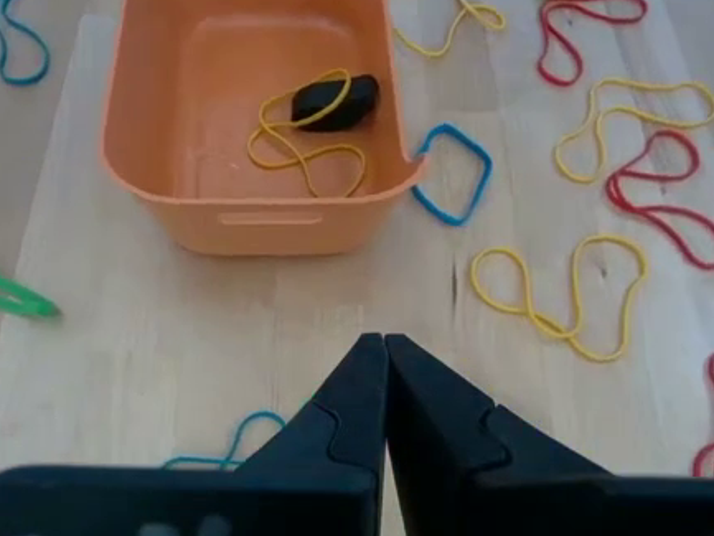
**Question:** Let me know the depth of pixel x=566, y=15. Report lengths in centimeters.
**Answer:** 39.8 cm.

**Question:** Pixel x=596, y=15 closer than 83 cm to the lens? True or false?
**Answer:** True.

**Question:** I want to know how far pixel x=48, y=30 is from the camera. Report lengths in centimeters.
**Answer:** 34.0 cm.

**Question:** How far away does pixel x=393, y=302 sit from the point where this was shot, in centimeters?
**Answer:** 29.0 cm.

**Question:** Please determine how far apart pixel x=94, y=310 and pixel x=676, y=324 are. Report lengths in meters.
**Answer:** 0.314 m.

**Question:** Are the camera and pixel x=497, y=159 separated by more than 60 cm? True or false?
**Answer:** False.

